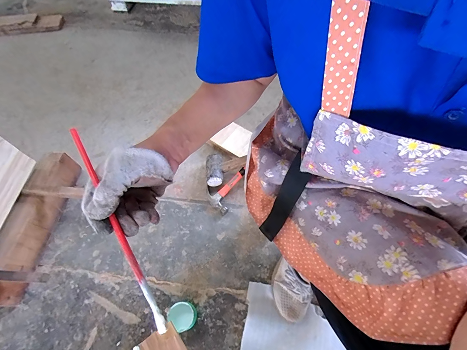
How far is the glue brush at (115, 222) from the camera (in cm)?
26.0
